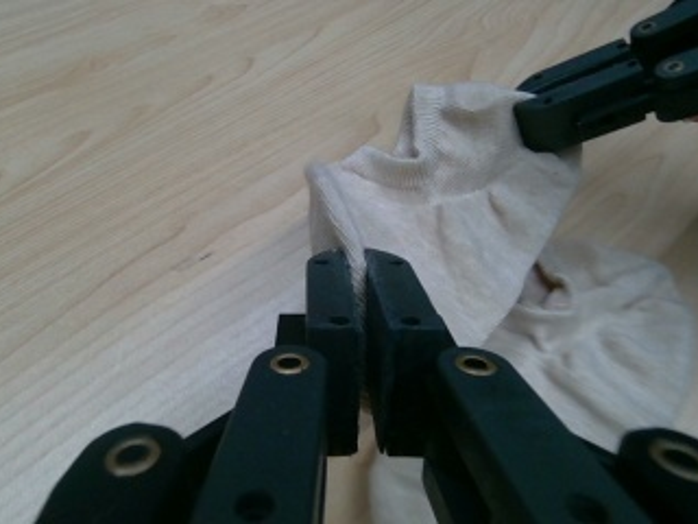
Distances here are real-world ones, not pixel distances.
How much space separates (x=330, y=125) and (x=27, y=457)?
0.216 meters

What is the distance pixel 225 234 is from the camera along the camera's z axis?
21.9 centimetres

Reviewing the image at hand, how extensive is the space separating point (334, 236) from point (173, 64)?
0.231 m

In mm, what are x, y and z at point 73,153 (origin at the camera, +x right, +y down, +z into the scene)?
(-148, -58, 242)

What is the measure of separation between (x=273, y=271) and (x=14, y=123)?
0.598ft

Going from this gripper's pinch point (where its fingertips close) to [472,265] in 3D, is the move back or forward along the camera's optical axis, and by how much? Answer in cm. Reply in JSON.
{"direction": "forward", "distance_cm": 6.3}

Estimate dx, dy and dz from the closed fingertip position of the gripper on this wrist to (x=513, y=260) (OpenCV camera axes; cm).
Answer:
(6.1, -0.8, 6.8)

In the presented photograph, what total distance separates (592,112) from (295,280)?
132 millimetres

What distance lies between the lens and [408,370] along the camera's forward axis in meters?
0.080

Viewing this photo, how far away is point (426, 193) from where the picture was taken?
0.185m

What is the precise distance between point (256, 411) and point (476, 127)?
159 millimetres

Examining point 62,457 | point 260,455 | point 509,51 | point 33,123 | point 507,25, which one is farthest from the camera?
point 507,25

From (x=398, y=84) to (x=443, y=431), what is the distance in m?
0.272

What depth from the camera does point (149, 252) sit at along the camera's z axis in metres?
0.209

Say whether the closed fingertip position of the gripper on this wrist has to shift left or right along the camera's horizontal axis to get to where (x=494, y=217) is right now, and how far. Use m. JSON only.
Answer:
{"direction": "right", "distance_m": 0.056}

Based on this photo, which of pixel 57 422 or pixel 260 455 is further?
pixel 57 422

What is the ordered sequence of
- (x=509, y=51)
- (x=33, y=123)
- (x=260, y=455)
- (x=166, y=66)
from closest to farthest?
(x=260, y=455)
(x=33, y=123)
(x=166, y=66)
(x=509, y=51)

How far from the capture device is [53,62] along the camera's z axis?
29.0 centimetres

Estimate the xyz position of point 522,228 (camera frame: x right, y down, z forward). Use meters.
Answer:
(0.066, -0.013, 0.187)

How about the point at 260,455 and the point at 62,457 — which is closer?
the point at 260,455

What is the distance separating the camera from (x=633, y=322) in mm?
206

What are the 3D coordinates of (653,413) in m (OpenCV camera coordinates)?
(0.114, 0.057, 0.187)

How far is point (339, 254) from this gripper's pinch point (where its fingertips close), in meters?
0.012

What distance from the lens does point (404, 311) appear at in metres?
0.085

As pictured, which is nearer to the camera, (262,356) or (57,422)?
(262,356)

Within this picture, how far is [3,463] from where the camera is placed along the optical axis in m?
0.150

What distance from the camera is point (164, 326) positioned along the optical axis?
0.188 metres
